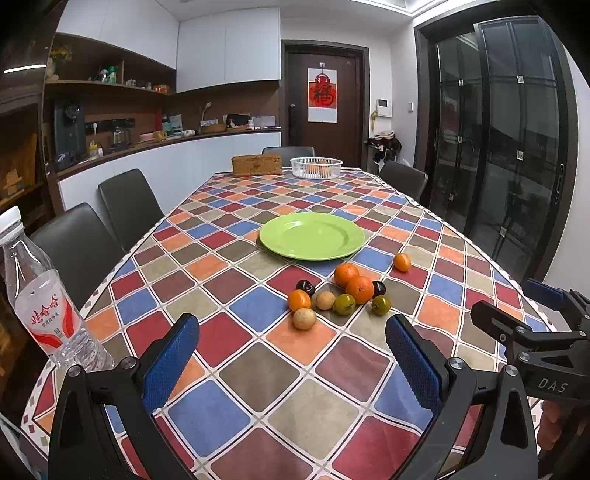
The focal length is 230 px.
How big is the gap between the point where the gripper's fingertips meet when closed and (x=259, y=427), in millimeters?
142

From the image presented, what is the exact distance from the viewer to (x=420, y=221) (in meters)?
0.606

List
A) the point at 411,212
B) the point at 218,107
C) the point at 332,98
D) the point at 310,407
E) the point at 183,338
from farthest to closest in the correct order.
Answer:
the point at 332,98, the point at 218,107, the point at 411,212, the point at 310,407, the point at 183,338

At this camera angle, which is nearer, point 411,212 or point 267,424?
point 267,424

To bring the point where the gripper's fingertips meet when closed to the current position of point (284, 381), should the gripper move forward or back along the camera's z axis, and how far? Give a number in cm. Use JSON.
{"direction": "forward", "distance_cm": 8.4}

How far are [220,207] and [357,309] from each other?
0.553 metres

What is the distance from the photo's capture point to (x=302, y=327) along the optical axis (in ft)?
0.886

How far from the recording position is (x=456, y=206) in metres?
1.510

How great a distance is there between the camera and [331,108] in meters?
2.217

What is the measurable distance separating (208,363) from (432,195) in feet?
7.433

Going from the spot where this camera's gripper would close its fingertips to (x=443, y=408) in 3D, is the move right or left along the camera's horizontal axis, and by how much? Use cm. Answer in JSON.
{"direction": "right", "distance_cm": 4.5}

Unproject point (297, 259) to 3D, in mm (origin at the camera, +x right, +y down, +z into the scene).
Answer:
(8, 15, 425)

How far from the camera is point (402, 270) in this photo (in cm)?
38.0

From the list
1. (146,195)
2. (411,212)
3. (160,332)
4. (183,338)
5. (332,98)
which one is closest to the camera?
(183,338)

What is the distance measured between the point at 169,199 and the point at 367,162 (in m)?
2.101

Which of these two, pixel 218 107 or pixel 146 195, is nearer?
pixel 146 195

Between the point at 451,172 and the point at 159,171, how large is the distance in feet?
7.626

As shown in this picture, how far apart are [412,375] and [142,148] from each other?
63.84 inches

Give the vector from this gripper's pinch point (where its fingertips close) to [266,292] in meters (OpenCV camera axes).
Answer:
(-0.041, 0.030, 0.214)

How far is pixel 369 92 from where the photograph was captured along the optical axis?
6.453ft

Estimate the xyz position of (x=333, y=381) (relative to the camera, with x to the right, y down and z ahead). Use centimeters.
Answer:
(4.4, 14.0, 21.3)

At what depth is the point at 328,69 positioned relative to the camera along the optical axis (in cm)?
196.6

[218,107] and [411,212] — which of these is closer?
[411,212]

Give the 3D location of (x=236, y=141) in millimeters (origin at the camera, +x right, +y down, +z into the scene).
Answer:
(-536, -1037, 1937)

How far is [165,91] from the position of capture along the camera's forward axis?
5.032ft

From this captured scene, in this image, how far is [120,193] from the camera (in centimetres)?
86.6

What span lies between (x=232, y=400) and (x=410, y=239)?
498 millimetres
